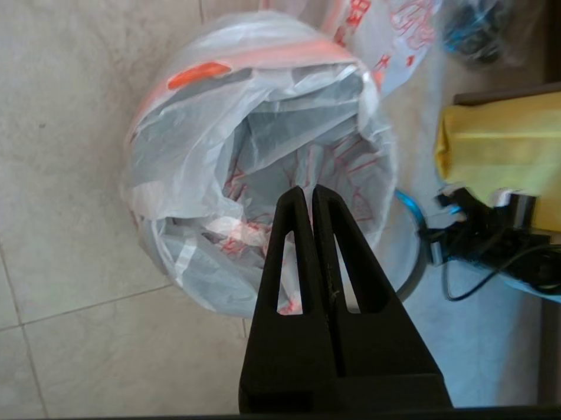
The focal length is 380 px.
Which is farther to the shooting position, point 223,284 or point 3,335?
point 3,335

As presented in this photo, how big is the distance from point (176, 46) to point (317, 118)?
291 millimetres

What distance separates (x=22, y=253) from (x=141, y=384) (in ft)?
0.857

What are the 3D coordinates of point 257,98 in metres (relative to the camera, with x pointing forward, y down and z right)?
(0.308, -0.089, -0.019)

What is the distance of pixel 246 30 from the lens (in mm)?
297

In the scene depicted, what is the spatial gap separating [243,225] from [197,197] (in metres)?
0.147

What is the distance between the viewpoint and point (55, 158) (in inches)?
19.56

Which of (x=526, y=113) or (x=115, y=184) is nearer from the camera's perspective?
(x=115, y=184)

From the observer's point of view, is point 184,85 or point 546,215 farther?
point 546,215

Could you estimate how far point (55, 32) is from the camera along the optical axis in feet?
1.586

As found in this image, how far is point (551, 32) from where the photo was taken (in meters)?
0.887

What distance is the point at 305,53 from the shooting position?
12.40 inches

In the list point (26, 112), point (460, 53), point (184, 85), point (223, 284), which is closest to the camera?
point (184, 85)

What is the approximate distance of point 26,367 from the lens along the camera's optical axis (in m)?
0.511

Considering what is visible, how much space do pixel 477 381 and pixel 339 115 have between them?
0.900 metres

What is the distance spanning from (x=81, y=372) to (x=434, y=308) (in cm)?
71.7

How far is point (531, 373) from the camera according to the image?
1.051m

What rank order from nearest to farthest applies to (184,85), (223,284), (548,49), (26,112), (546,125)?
1. (184,85)
2. (223,284)
3. (26,112)
4. (546,125)
5. (548,49)

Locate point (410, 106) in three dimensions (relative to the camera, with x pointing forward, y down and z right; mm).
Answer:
(739, -199, 248)

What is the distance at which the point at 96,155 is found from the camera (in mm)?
518

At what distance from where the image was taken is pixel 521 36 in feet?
2.423

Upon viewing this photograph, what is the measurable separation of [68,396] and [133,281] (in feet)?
0.608

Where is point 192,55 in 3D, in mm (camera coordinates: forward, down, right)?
(284, -114, -65)
